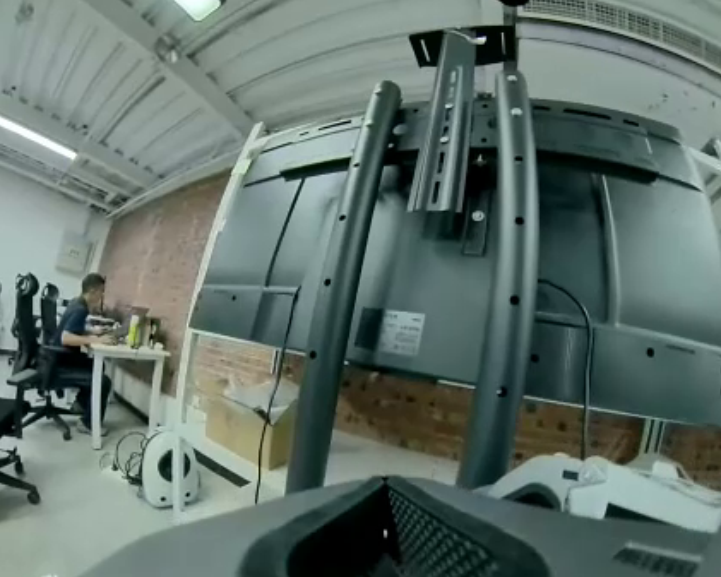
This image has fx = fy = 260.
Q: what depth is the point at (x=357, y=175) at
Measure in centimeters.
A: That's 36.6 centimeters.
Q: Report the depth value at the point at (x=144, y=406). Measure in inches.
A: About 76.6 inches from the camera.
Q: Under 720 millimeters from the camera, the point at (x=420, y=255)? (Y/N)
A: Y
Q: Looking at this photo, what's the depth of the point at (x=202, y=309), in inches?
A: Its depth is about 22.8 inches.
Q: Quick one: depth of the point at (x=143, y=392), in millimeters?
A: 2007 millimeters from the camera.
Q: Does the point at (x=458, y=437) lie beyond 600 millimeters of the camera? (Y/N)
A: Y
